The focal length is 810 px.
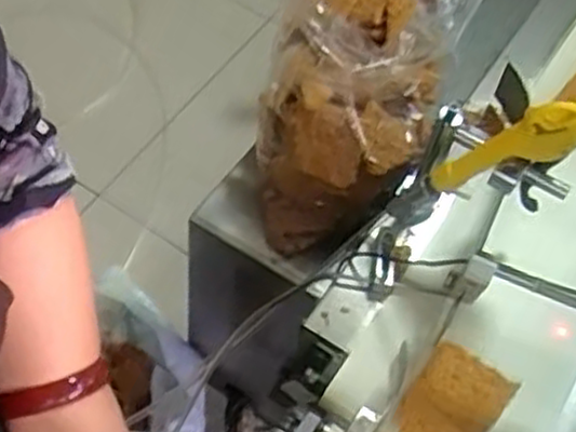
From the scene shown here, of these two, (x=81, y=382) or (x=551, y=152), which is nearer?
(x=81, y=382)

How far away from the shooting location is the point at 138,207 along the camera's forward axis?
1.522 meters

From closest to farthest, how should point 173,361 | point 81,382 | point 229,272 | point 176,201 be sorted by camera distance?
point 81,382
point 229,272
point 173,361
point 176,201

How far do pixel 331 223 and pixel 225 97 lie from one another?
0.765 metres

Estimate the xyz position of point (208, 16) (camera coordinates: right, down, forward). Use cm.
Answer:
(-16.0, -39.3, 163.5)

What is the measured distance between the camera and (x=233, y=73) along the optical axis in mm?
1528

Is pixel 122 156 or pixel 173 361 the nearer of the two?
pixel 173 361

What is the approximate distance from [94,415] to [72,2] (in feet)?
5.084

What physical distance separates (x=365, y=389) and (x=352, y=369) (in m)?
0.021

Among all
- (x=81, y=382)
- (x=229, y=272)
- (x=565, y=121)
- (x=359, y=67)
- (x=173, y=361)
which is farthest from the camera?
(x=173, y=361)

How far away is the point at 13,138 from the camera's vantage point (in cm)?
38.8

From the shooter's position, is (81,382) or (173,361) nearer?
(81,382)

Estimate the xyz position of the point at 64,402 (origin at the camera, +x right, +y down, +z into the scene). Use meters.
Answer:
(-0.120, 0.100, 0.424)

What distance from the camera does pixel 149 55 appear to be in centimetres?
164.6

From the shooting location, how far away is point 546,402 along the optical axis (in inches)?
26.24

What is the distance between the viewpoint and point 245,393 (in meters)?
1.082

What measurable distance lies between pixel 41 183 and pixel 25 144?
0.021 metres

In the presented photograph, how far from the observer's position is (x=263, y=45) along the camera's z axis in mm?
1551

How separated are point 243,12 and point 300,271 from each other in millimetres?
884

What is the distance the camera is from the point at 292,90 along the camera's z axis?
76.2 cm

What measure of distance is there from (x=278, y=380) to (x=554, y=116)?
500 mm

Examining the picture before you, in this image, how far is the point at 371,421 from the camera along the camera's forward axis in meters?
0.616

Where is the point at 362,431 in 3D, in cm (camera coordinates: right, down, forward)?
(5.7, 16.5, 61.5)
